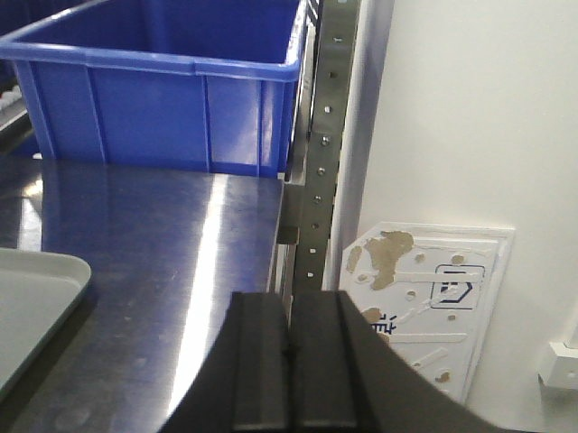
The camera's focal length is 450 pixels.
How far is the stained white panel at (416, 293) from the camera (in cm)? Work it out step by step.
Real size ~ 32.5 cm
Edge pixels: (342, 270), (491, 316)
Size in the image = sqrt((491 - 342)**2 + (316 - 270)**2) = 156 px
Distance from the camera = focal length * real size / size in the image = 450 * 32.5 / 156 = 93.8 cm
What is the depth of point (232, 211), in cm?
49.6
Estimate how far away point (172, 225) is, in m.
0.456
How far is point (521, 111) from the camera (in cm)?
75.8
